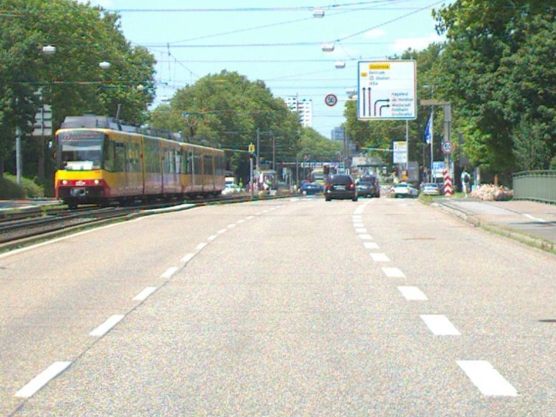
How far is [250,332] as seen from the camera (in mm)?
22210

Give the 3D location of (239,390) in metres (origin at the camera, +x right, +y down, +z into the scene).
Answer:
(-0.26, 1.22, 16.62)

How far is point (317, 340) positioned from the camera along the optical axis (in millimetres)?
21138

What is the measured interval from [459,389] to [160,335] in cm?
577

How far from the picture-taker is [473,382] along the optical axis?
56.4 feet

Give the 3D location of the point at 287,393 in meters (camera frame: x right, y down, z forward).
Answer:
(0.06, 1.22, 16.38)

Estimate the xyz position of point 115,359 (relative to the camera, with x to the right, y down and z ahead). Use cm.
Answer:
(-126, 116, 1917)

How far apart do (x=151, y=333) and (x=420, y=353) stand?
3.25 meters

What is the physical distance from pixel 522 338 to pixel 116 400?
6326mm

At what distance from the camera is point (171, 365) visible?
1867cm

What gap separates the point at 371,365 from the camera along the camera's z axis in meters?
18.6

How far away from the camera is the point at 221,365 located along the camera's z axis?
18647mm

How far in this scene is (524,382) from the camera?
56.2 ft

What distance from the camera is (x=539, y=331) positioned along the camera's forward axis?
22.4 m

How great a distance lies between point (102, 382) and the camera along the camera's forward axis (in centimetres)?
1713

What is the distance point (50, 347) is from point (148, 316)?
4.25m
